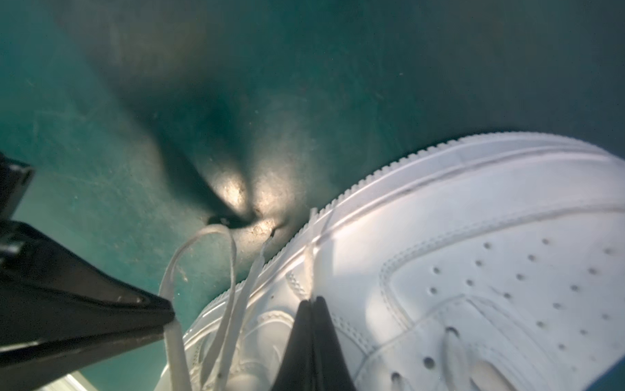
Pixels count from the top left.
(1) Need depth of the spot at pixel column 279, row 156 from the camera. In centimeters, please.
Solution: 13.4 centimeters
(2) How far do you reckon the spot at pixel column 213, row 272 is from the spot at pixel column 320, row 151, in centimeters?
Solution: 11.6 centimeters
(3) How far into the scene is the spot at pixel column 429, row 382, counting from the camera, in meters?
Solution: 0.084 meters
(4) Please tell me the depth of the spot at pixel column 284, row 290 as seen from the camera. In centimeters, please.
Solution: 11.3 centimeters
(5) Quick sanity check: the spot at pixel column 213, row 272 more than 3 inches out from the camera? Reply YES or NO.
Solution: YES
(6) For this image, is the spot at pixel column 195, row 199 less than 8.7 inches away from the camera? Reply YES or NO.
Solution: YES
